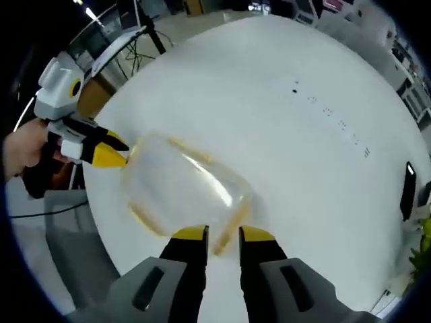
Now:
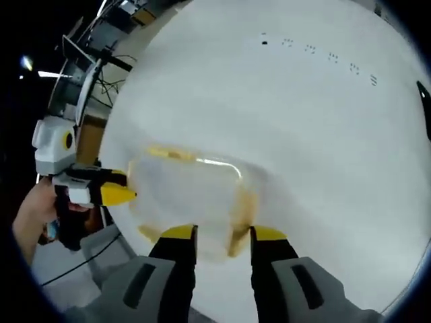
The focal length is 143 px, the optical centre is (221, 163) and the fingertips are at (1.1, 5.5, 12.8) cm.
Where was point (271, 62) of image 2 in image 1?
[292, 109]
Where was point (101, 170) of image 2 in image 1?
[97, 128]
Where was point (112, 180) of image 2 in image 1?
[108, 142]
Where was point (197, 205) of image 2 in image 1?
[191, 202]
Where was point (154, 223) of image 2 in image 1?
[143, 204]
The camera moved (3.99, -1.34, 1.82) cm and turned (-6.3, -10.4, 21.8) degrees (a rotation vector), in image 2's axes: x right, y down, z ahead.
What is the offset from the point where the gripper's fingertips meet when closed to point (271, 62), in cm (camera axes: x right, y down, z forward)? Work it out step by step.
In image 1: (292, 109)
Lens distortion: too large to triangulate
Estimated depth ≈ 17.5 cm
Right of the camera ≈ 7.8 cm
Down from the camera ≈ -16.2 cm
From the fingertips = (right, down, depth) - fingertips = (7.8, -16.2, 17.5) - (1.1, 5.5, 12.8) = (6.7, -21.7, 4.7) cm
Between the fingers? no
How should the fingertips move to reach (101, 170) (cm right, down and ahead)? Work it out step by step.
In image 1: (97, 128)
Lens distortion: too large to triangulate
Estimated depth ≈ 17.7 cm
Right of the camera ≈ -20.3 cm
Down from the camera ≈ 1.1 cm
From the fingertips = (right, down, depth) - fingertips = (-20.3, 1.1, 17.7) - (1.1, 5.5, 12.8) = (-21.4, -4.4, 4.9) cm
Between the fingers? no
